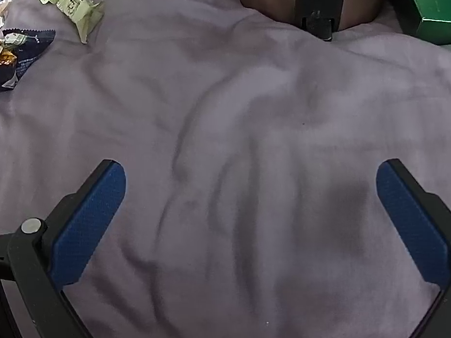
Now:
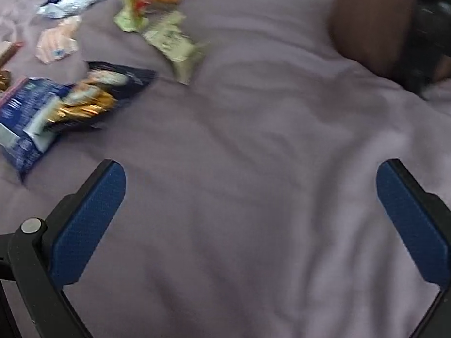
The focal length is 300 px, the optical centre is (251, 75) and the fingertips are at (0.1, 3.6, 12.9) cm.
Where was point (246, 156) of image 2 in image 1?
[118, 99]
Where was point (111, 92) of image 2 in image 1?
[14, 52]
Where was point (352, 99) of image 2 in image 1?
[237, 41]
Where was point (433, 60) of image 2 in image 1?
[336, 0]
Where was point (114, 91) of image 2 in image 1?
[17, 51]
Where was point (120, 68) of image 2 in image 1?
[28, 32]
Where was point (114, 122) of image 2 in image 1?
[19, 81]
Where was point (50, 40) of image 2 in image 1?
out of view
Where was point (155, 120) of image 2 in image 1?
[49, 75]
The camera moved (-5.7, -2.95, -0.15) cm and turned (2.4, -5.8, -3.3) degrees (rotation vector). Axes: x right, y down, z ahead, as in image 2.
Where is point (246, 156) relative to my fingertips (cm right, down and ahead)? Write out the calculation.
In image 1: (118, 99)
Lens distortion: too large to triangulate
Estimated depth ≈ 16.6 cm
Right of the camera = (x − centre x) × depth / focal length = (246 − 251) × 16.6 / 300 = -0.3 cm
Down from the camera = (y − centre y) × depth / focal length = (156 − 75) × 16.6 / 300 = 4.5 cm
Offset = (right, down, depth) − fingertips = (-0.3, 4.5, 16.6) − (0.1, 3.6, 12.9) = (-0.4, 0.9, 3.7) cm
If I closed now, would that point be between the fingertips? no
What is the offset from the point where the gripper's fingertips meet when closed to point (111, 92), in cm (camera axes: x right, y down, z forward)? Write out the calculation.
In image 1: (14, 52)
Lens distortion: too large to triangulate
Estimated depth ≈ 17.5 cm
Right of the camera ≈ -8.8 cm
Down from the camera ≈ 1.1 cm
Offset = (right, down, depth) − fingertips = (-8.8, 1.1, 17.5) − (0.1, 3.6, 12.9) = (-8.9, -2.5, 4.6) cm
If I closed now, would that point be between the fingertips? no
